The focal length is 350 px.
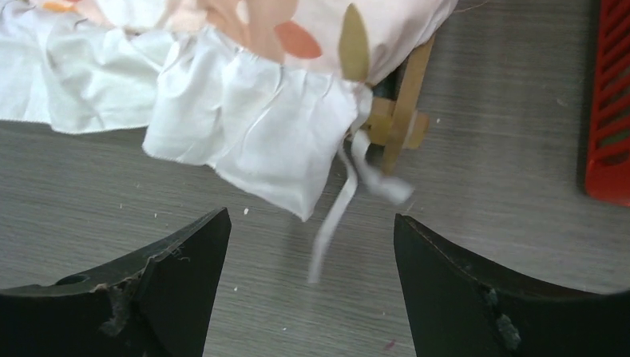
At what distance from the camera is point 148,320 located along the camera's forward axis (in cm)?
7.9

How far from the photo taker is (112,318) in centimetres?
6.5

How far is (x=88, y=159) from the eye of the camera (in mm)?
316

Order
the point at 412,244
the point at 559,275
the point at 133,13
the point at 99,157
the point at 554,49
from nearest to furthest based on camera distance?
the point at 412,244 < the point at 133,13 < the point at 559,275 < the point at 554,49 < the point at 99,157

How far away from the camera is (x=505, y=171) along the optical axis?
0.265 metres

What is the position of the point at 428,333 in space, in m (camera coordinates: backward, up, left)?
(-0.103, -0.047, -0.034)

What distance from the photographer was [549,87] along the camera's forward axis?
27.3 cm

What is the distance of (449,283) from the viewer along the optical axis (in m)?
0.088

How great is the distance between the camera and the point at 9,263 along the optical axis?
12.03 inches

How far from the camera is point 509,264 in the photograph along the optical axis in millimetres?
252

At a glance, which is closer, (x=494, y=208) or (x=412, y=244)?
(x=412, y=244)

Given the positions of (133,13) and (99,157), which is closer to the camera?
(133,13)

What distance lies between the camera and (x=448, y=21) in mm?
295

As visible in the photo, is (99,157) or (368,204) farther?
(99,157)

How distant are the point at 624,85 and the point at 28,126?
0.486 metres

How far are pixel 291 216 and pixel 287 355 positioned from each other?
106 mm

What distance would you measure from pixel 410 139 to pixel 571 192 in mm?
134

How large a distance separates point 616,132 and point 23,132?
1.592 ft

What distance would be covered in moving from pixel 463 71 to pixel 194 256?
0.868 feet

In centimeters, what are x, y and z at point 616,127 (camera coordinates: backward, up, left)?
(-21.6, 3.2, -19.0)

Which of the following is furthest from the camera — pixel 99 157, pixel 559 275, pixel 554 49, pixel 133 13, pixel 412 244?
pixel 99 157

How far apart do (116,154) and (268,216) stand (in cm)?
15.4

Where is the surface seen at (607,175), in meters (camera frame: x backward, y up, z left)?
(-0.218, 0.002, -0.188)
